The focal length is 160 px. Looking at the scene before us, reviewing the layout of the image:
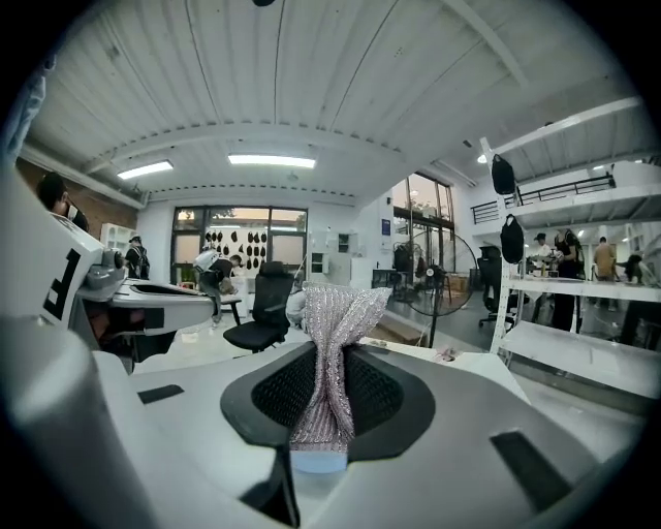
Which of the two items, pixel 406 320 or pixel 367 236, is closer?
pixel 406 320

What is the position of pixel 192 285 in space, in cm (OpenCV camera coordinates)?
(-304.0, 43.7, 273.6)

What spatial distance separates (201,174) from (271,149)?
5.362ft

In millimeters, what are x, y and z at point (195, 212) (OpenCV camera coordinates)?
(-3256, -1286, 2933)

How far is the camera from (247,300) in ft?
9.841

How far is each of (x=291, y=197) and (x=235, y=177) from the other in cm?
129.5

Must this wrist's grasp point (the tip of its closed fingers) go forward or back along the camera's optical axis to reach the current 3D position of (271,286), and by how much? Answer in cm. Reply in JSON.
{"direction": "forward", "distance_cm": 152.2}

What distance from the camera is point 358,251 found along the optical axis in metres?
3.394

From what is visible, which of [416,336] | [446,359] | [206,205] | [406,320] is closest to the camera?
[446,359]

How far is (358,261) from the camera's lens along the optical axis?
3386 millimetres

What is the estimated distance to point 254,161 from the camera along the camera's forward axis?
5.789 ft

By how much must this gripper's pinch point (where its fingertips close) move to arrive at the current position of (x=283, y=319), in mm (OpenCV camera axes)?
(-471, 488, 1369)

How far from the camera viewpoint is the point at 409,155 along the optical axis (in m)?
2.023

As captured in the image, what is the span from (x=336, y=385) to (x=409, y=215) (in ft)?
16.512

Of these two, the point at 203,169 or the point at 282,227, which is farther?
the point at 282,227

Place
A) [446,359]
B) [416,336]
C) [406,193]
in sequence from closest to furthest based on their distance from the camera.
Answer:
[446,359] < [416,336] < [406,193]

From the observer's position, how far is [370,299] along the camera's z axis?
10.1 cm

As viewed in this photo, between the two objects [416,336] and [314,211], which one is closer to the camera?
[416,336]

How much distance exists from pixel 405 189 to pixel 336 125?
3.433 meters

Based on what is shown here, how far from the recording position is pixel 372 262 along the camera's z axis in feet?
11.403

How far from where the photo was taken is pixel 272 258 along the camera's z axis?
11.328 ft

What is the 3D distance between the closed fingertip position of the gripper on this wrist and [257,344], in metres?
1.361

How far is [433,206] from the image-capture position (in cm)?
443.5

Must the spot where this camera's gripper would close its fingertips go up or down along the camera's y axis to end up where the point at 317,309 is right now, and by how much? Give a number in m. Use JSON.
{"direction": "up", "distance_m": 0.023}

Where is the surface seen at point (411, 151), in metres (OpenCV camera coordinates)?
(1.260, -1.797, 1.958)

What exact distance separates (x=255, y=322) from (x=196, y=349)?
0.983 meters

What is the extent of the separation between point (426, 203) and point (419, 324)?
13.292ft
